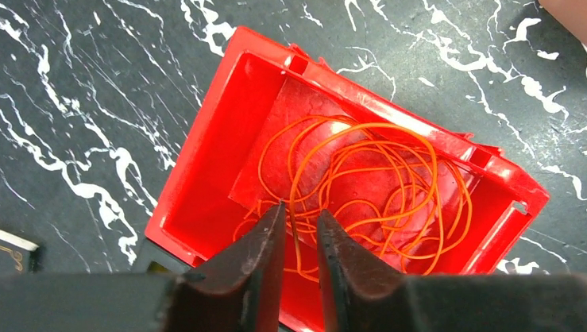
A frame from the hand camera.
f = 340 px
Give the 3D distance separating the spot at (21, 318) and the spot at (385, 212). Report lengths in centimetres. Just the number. 21.2
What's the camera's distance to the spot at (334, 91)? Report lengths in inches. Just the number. 6.0
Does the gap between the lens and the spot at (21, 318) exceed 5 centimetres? No
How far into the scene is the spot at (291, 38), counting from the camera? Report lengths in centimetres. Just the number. 23.0
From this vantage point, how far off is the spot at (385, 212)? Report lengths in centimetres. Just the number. 22.5
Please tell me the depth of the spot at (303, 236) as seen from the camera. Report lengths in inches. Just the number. 9.3
